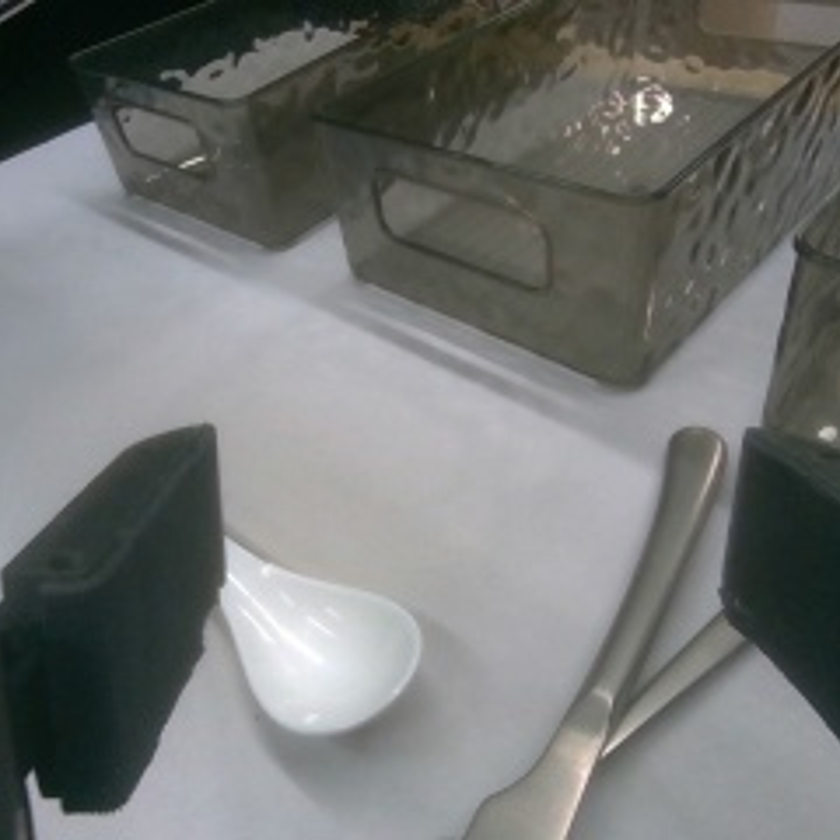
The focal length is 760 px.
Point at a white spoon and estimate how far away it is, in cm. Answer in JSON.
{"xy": [320, 649], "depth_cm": 21.4}
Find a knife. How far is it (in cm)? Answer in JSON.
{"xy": [617, 684], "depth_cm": 19.0}
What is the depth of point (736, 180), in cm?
25.9
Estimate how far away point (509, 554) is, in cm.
23.0
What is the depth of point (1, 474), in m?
0.289
